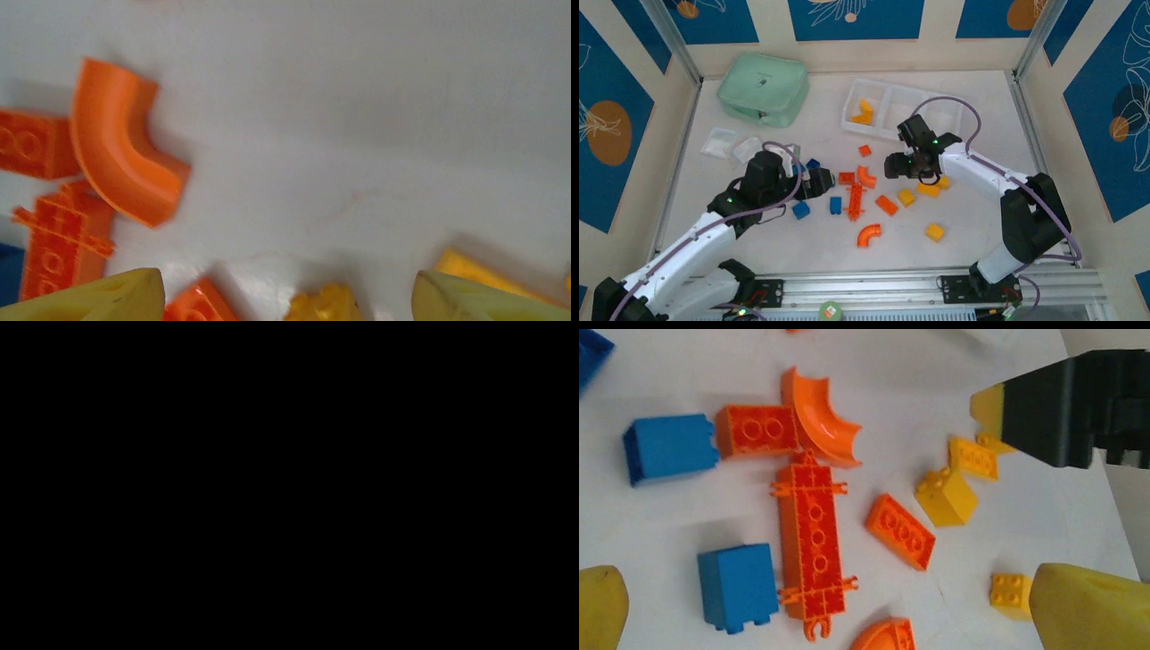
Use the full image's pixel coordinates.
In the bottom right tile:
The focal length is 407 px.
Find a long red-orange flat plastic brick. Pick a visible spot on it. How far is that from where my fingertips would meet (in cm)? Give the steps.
Where the fingertips would meet: at (827, 585), depth ~ 9.4 cm
Long red-orange flat plastic brick: at (813, 544), depth ~ 25.6 cm
Forward = object depth - fingertip depth = 25.6 - 9.4 = 16.2 cm
Right of the fingertips ~ -0.6 cm
Down from the fingertips ~ 3.4 cm
Distance = sqrt(forward**2 + right**2 + down**2) = sqrt(16.2**2 + (-0.6)**2 + 3.4**2) = 16.6 cm
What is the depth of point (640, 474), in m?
0.206
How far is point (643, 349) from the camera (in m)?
0.247
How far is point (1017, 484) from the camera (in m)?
0.457
